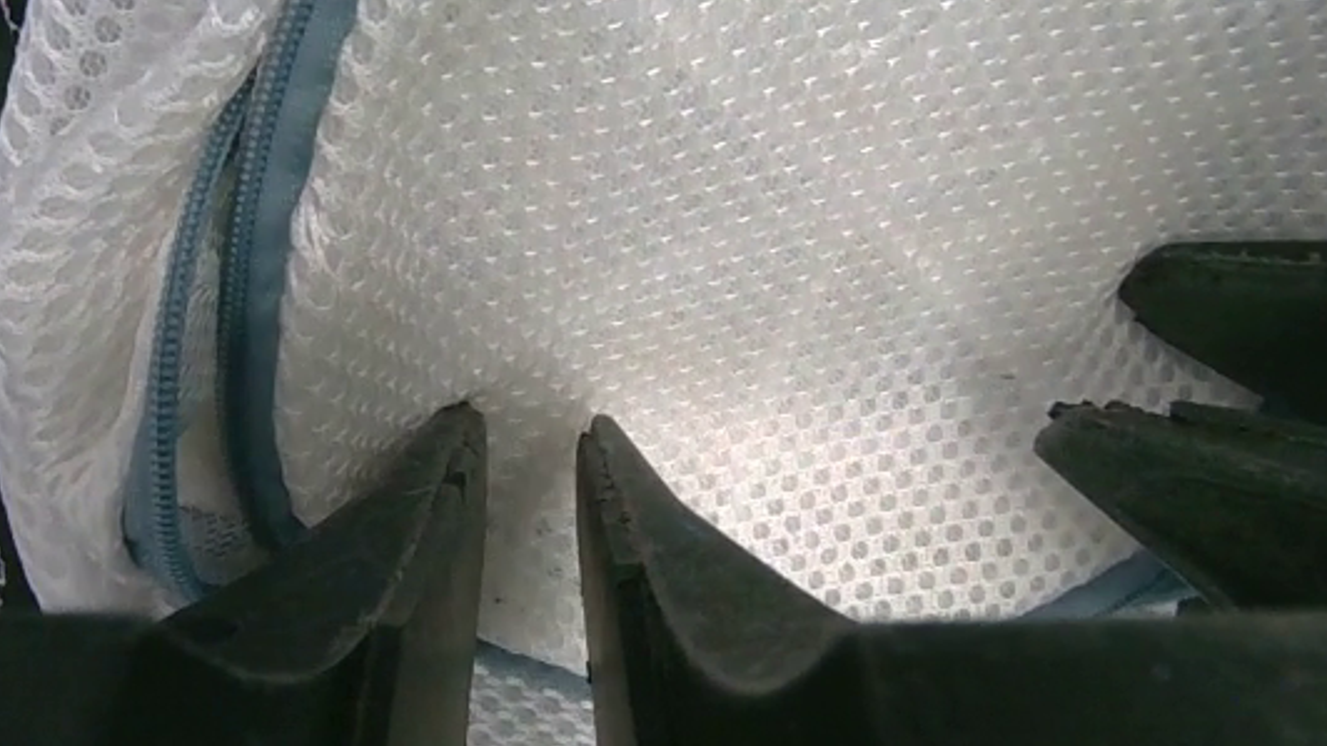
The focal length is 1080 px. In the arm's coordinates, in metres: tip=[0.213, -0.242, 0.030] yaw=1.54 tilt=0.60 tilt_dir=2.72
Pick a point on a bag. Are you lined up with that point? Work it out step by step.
Bag: at (652, 61)
Where the gripper would land if it went straight down: (524, 435)
Error right in the picture ≈ 0.010 m
Error up in the picture ≈ 0.052 m
Picture right, in the arm's axes = (cos(yaw), sin(yaw)) = (cos(1.54), sin(1.54)) = (0.031, 1.000)
Picture up, in the arm's axes = (-sin(yaw), cos(yaw)) = (-1.000, 0.031)
Move = error right × picture right + error up × picture up = 0.010 × (0.031, 1.000) + 0.052 × (-1.000, 0.031) = (-0.052, 0.012) m
Goal = tip + move = (0.213, -0.242) + (-0.052, 0.012) = (0.161, -0.230) m
Distance to move = √((-0.052)² + 0.012²) = 0.053 m
Lined up (within 0.02 m)? 0.053 ≥ 0.02, so no
